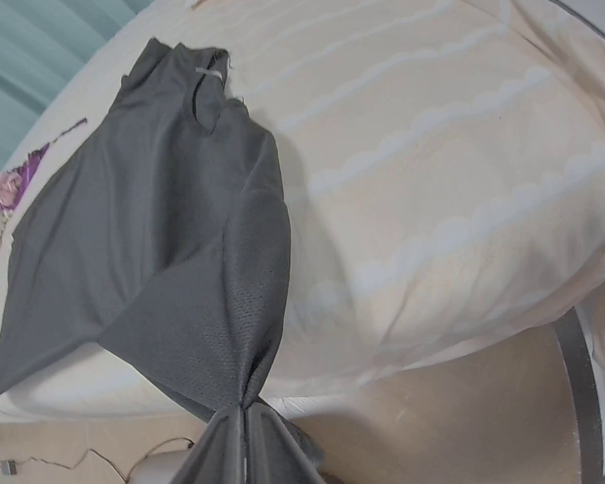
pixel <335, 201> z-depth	0.185 m.
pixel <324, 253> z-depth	0.173 m.
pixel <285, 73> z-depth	0.262 m.
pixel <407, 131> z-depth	0.186 m.
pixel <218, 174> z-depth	0.214 m.
